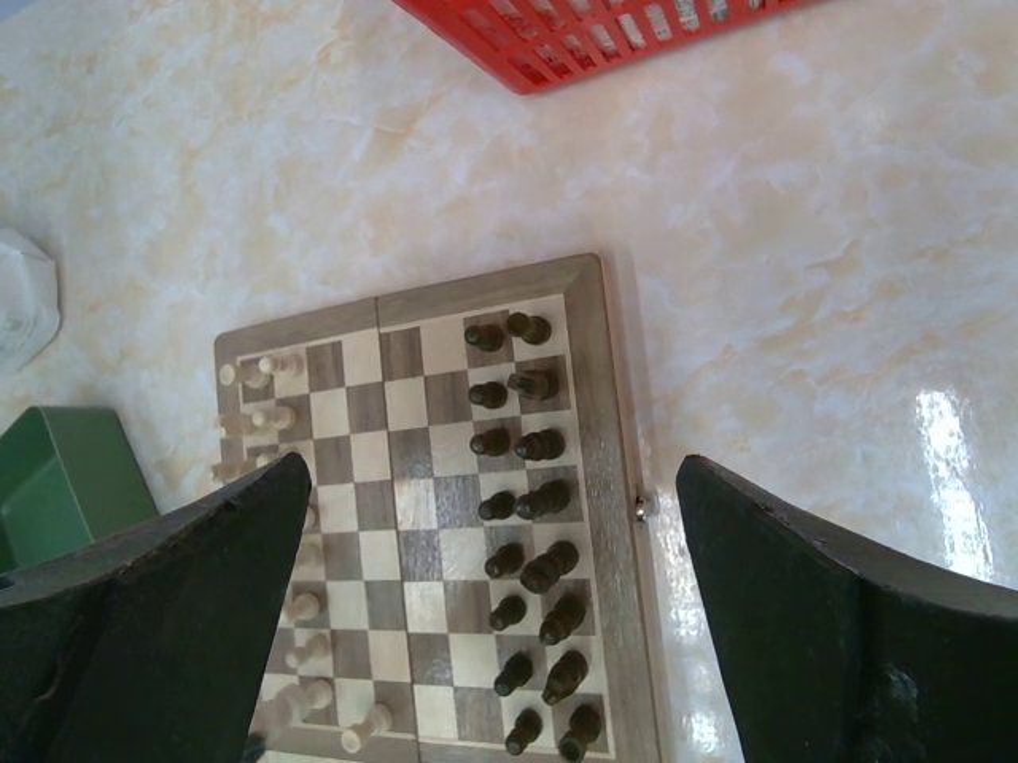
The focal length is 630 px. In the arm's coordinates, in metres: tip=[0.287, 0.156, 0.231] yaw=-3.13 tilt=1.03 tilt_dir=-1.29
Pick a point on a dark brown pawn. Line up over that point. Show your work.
Dark brown pawn: at (532, 329)
Where the gripper would land: (658, 459)
Offset right in the picture ≈ -0.055 m
Offset up in the picture ≈ 0.069 m
Picture right, in the arm's axes = (cos(yaw), sin(yaw)) = (cos(-3.13), sin(-3.13)) = (-1.000, -0.012)
Picture up, in the arm's axes = (-sin(yaw), cos(yaw)) = (0.012, -1.000)
Move = offset right × picture right + offset up × picture up = -0.055 × (-1.000, -0.012) + 0.069 × (0.012, -1.000) = (0.056, -0.068) m
New position = tip + move = (0.287, 0.156) + (0.056, -0.068) = (0.343, 0.088) m
Distance to move = √(0.056² + (-0.068)²) = 0.088 m
Already lined up (within 0.02 m)? 0.088 ≥ 0.02, so no
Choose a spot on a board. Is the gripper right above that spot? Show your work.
Board: at (384, 429)
Where the gripper would land: (658, 459)
Offset right in the picture ≈ -0.163 m
Offset up in the picture ≈ 0.017 m
Picture right, in the arm's axes = (cos(yaw), sin(yaw)) = (cos(-3.13), sin(-3.13)) = (-1.000, -0.012)
Picture up, in the arm's axes = (-sin(yaw), cos(yaw)) = (0.012, -1.000)
Move = offset right × picture right + offset up × picture up = -0.163 × (-1.000, -0.012) + 0.017 × (0.012, -1.000) = (0.163, -0.015) m
New position = tip + move = (0.287, 0.156) + (0.163, -0.015) = (0.450, 0.141) m
Distance to move = √(0.163² + (-0.015)²) = 0.164 m
Lined up (within 0.02 m)? 0.164 ≥ 0.02, so no
